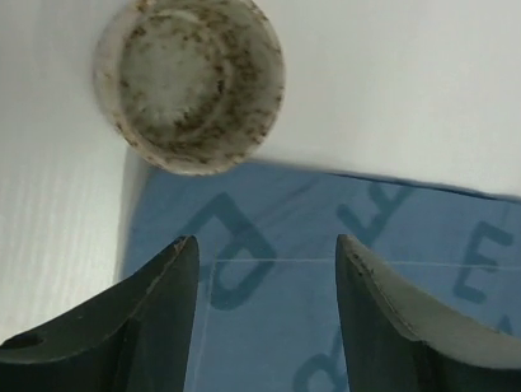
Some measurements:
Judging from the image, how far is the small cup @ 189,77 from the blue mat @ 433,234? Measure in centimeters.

Estimated: 20.1 cm.

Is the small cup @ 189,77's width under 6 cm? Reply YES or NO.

NO.

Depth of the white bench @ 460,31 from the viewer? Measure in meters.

The camera is 0.304 m from the white bench @ 460,31.

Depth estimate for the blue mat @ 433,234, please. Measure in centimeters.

Somewhere near 33.0 cm.

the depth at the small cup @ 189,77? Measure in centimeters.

Roughly 21.8 cm from the viewpoint.

